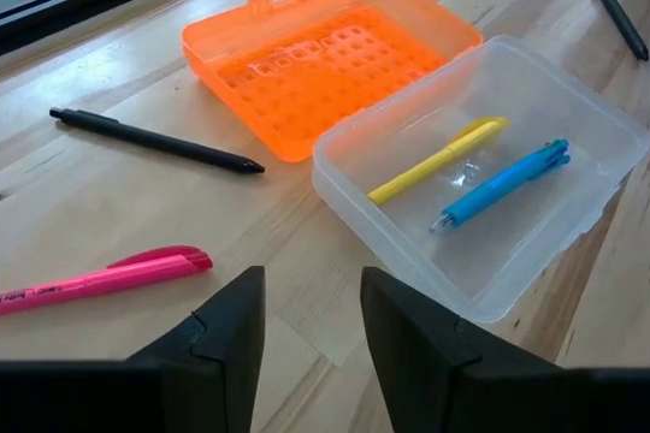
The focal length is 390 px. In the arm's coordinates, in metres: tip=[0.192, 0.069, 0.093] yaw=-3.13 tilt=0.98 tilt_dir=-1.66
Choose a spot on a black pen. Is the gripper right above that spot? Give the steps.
Black pen: at (154, 141)
Spot straight below the gripper: (277, 376)
Offset right in the picture ≈ -0.081 m
Offset up in the picture ≈ 0.138 m
Picture right, in the arm's axes = (cos(yaw), sin(yaw)) = (cos(-3.13), sin(-3.13)) = (-1.000, -0.012)
Picture up, in the arm's axes = (-sin(yaw), cos(yaw)) = (0.012, -1.000)
Move = offset right * picture right + offset up * picture up = -0.081 * (-1.000, -0.012) + 0.138 * (0.012, -1.000) = (0.083, -0.137) m
Target = tip + move = (0.192, 0.069) + (0.083, -0.137) = (0.275, -0.068) m
Length of the move = sqrt(0.083^2 + (-0.137)^2) = 0.160 m
Lined up (within 0.02 m)? 0.160 >= 0.02, so no
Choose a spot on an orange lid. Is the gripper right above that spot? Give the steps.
Orange lid: at (331, 71)
Spot straight below the gripper: (277, 376)
Offset right in the picture ≈ 0.040 m
Offset up in the picture ≈ 0.227 m
Picture right, in the arm's axes = (cos(yaw), sin(yaw)) = (cos(-3.13), sin(-3.13)) = (-1.000, -0.012)
Picture up, in the arm's axes = (-sin(yaw), cos(yaw)) = (0.012, -1.000)
Move = offset right * picture right + offset up * picture up = 0.040 * (-1.000, -0.012) + 0.227 * (0.012, -1.000) = (-0.037, -0.227) m
Target = tip + move = (0.192, 0.069) + (-0.037, -0.227) = (0.155, -0.158) m
Length of the move = sqrt((-0.037)^2 + (-0.227)^2) = 0.230 m
Lined up (within 0.02 m)? 0.230 >= 0.02, so no
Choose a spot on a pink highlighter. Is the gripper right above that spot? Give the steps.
Pink highlighter: at (64, 288)
Spot straight below the gripper: (277, 376)
Offset right in the picture ≈ -0.107 m
Offset up in the picture ≈ 0.035 m
Picture right, in the arm's axes = (cos(yaw), sin(yaw)) = (cos(-3.13), sin(-3.13)) = (-1.000, -0.012)
Picture up, in the arm's axes = (-sin(yaw), cos(yaw)) = (0.012, -1.000)
Move = offset right * picture right + offset up * picture up = -0.107 * (-1.000, -0.012) + 0.035 * (0.012, -1.000) = (0.107, -0.034) m
Target = tip + move = (0.192, 0.069) + (0.107, -0.034) = (0.299, 0.035) m
Length of the move = sqrt(0.107^2 + (-0.034)^2) = 0.112 m
Lined up (within 0.02 m)? 0.112 >= 0.02, so no
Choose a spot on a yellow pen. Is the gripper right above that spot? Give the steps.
Yellow pen: at (438, 161)
Spot straight below the gripper: (277, 376)
Offset right in the picture ≈ 0.109 m
Offset up in the picture ≈ 0.138 m
Picture right, in the arm's axes = (cos(yaw), sin(yaw)) = (cos(-3.13), sin(-3.13)) = (-1.000, -0.012)
Picture up, in the arm's axes = (-sin(yaw), cos(yaw)) = (0.012, -1.000)
Move = offset right * picture right + offset up * picture up = 0.109 * (-1.000, -0.012) + 0.138 * (0.012, -1.000) = (-0.107, -0.139) m
Target = tip + move = (0.192, 0.069) + (-0.107, -0.139) = (0.085, -0.070) m
Length of the move = sqrt((-0.107)^2 + (-0.139)^2) = 0.175 m
Lined up (within 0.02 m)? 0.175 >= 0.02, so no
